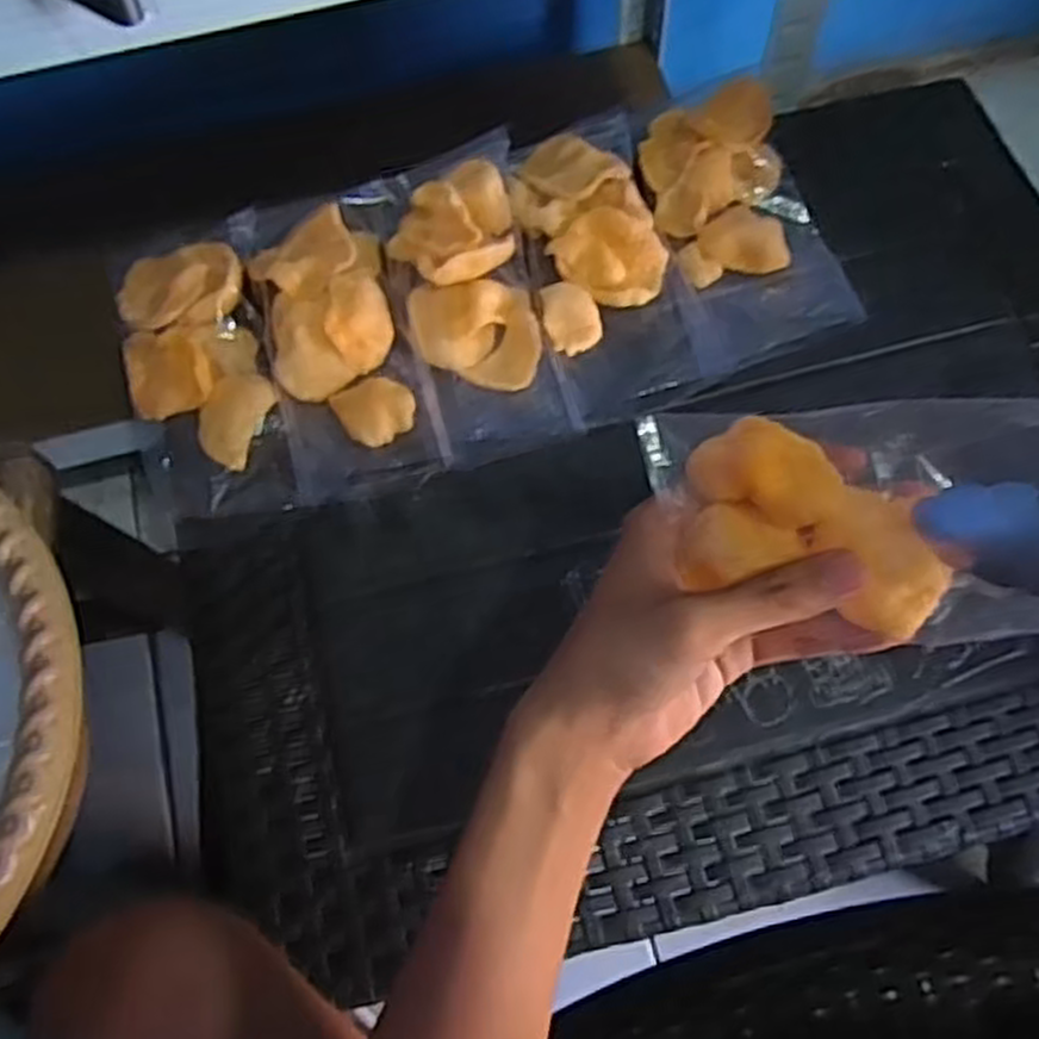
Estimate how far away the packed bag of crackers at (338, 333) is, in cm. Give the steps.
Endpoints: (295, 204), (373, 493)
True size ~ 17.1 cm
Apparent size = sqrt((373 - 295)**2 + (493 - 204)**2) = 299 px
Focal length ~ 960 px
Depth = focal length * true size / apparent size = 960 * 17.1 / 299 = 54.9 cm
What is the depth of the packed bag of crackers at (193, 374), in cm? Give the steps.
Endpoints: (166, 253), (236, 511)
True size ~ 15.2 cm
Apparent size = sqrt((236 - 166)**2 + (511 - 253)**2) = 267 px
Depth = focal length * true size / apparent size = 960 * 15.2 / 267 = 54.7 cm
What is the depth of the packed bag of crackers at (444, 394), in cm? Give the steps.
Endpoints: (435, 159), (501, 457)
True size ~ 17.6 cm
Apparent size = sqrt((501 - 435)**2 + (457 - 159)**2) = 305 px
Depth = focal length * true size / apparent size = 960 * 17.6 / 305 = 55.4 cm
